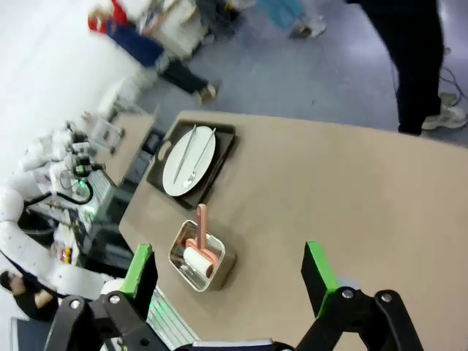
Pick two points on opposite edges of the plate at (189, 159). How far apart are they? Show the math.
Real span ≈ 25.7 cm
Edge pixels: (168, 193), (209, 128)
Span in pixels = sqrt((209 - 168)^2 + (193 - 128)^2) = 77 px
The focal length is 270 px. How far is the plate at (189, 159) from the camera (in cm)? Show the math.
Distance from the camera = focal length * real span / span in pixels = 270 * 25.7 / 77 = 90.1 cm
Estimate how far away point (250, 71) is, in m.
2.62
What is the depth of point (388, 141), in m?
0.46
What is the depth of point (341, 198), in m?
0.49
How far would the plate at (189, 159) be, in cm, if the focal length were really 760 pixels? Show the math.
Distance from the camera = focal length * real span / span in pixels = 760 * 25.7 / 77 = 253.7 cm
